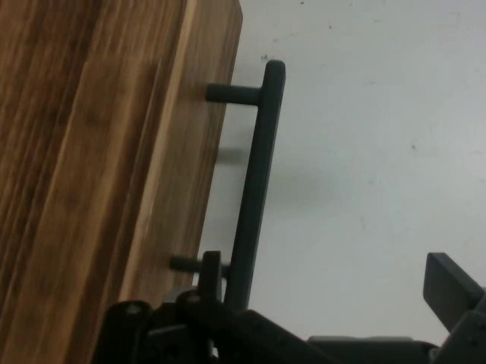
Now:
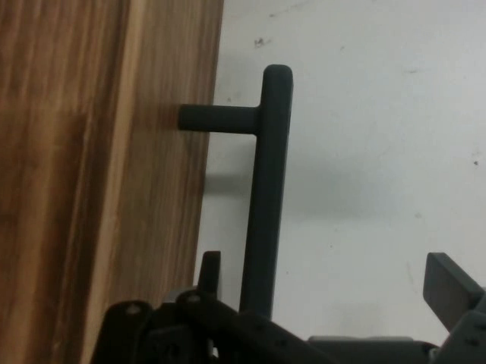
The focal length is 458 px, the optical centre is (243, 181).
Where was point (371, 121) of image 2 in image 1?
[342, 116]
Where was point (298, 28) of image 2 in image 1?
[293, 49]
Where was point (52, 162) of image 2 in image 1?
[133, 91]
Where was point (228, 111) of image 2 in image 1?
[240, 89]
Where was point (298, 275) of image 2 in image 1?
[281, 222]
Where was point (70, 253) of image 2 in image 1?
[139, 146]
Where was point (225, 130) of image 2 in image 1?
[238, 101]
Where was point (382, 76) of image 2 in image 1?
[351, 85]
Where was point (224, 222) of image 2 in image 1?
[228, 183]
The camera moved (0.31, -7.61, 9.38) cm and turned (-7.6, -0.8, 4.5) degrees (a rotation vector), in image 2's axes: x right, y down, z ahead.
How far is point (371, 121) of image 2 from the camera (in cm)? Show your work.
Match in image 1: (342, 116)
Lens distortion: small
With the camera's turn undone = (342, 116) rotated by (7.6, 0.8, -4.5) degrees = (344, 44)
Parallax in y = 44 − 121 = -77 px
Pixels from centre = 44 − 181 = -137 px
Depth = (focal length × move down − pixels from centre × move ahead) / parallax = (458 × (-7.61) − (-137) × 9.38) / (-77) = (-3485.38 − (-1285.06)) / (-77) = -2200.32 / (-77) = 28.6 cm
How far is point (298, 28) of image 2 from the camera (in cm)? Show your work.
Match in image 1: (293, 49)
Lens distortion: small
With the camera's turn undone = (293, 49) rotated by (7.6, 0.8, -4.5) degrees = (289, -24)
Parallax in y = -24 − 28 = -52 px
Pixels from centre = -24 − 181 = -205 px
Depth = (focal length × move down − pixels from centre × move ahead) / parallax = (458 × (-7.61) − (-205) × 9.38) / (-52) = (-3485.38 − (-1922.9)) / (-52) = -1562.48 / (-52) = 30.0 cm
